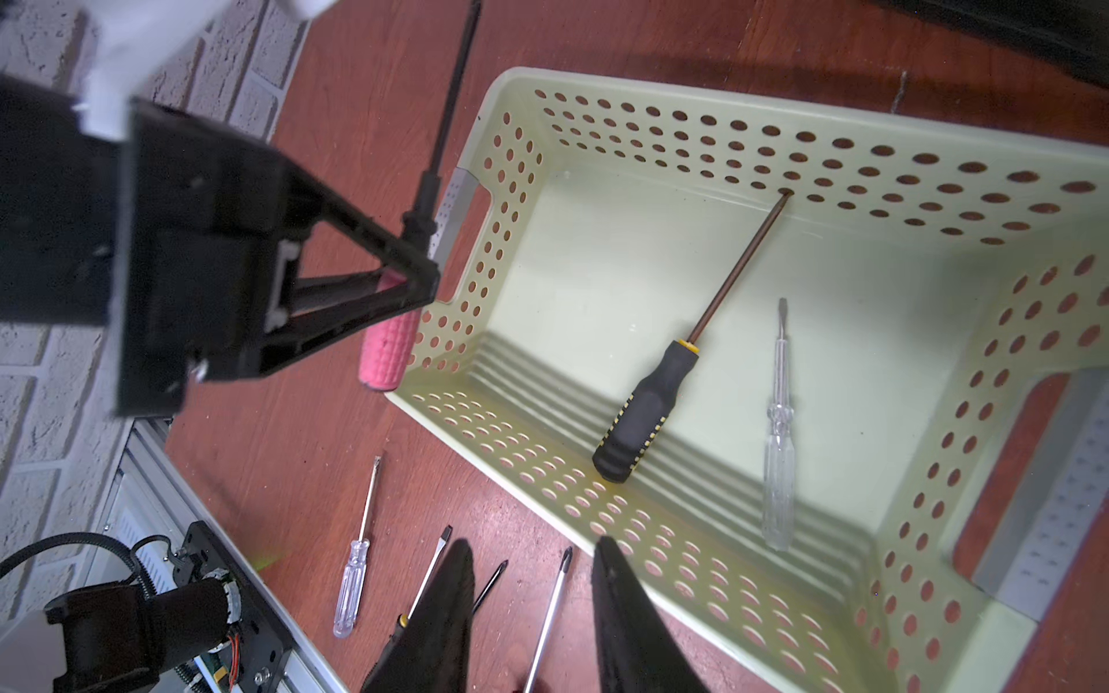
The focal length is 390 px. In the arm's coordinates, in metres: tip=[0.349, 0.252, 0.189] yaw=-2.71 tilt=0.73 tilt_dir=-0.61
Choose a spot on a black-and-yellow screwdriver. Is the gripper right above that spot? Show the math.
Black-and-yellow screwdriver: pixel (636, 419)
Going straight down, the gripper lands at: (652, 466)
Gap right in the image ≈ -0.005 m
Gap up in the image ≈ 0.028 m
Image right, in the arm's axes = (cos(yaw), sin(yaw)) = (cos(-2.71), sin(-2.71)) = (-0.908, -0.418)
Image up, in the arm's axes = (-sin(yaw), cos(yaw)) = (0.418, -0.908)
Move = gap right × image right + gap up × image up = -0.005 × (-0.908, -0.418) + 0.028 × (0.418, -0.908) = (0.016, -0.023) m
New position = tip + move = (0.349, 0.252) + (0.016, -0.023) = (0.365, 0.229) m
Distance to move = √(0.016² + (-0.023)²) = 0.028 m
Lined up (within 0.02 m)? 0.028 ≥ 0.02, so no
